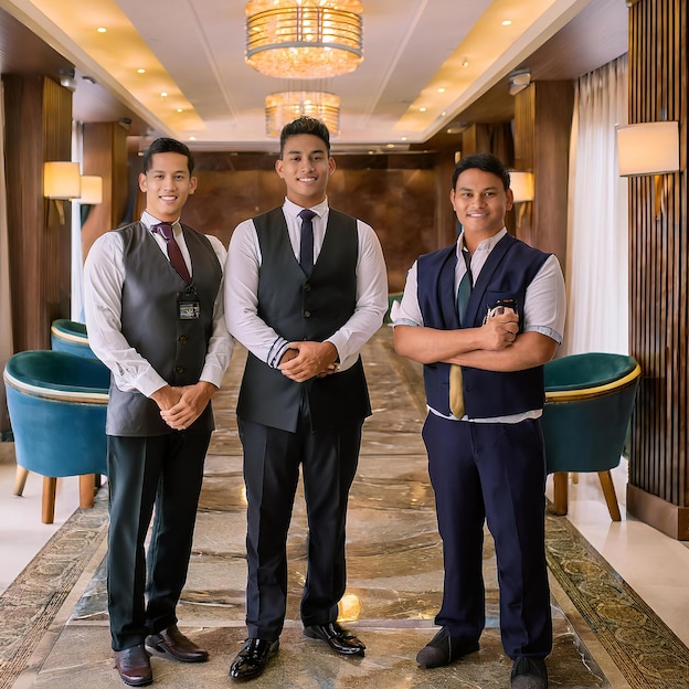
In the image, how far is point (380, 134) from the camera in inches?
603

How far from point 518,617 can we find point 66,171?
572 cm

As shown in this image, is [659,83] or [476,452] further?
[659,83]

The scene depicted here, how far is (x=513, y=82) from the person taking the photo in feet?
27.1

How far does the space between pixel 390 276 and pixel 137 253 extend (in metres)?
14.3

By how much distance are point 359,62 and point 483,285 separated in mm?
5070

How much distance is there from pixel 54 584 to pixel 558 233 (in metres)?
6.04

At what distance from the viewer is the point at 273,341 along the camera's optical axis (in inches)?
113

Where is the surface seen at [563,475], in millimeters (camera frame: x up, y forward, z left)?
(-745, 5180, -1249)

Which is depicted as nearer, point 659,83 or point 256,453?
point 256,453

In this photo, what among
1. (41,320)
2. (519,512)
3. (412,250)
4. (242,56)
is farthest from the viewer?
(412,250)

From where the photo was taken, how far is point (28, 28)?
5937 millimetres

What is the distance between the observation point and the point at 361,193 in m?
16.7

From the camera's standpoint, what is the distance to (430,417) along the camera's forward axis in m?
3.04

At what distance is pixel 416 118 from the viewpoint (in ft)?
45.7

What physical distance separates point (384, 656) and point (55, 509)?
278 cm

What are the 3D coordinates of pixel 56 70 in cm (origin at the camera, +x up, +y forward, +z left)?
(220, 730, 231)

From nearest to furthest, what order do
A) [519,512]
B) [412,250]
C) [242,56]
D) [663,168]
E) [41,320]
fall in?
[519,512]
[663,168]
[41,320]
[242,56]
[412,250]

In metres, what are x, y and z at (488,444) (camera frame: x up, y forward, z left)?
(-0.31, 2.86, -0.45)

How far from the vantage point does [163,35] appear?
7895 millimetres

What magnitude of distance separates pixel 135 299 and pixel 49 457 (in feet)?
7.52

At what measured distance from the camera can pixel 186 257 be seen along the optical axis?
9.76 ft
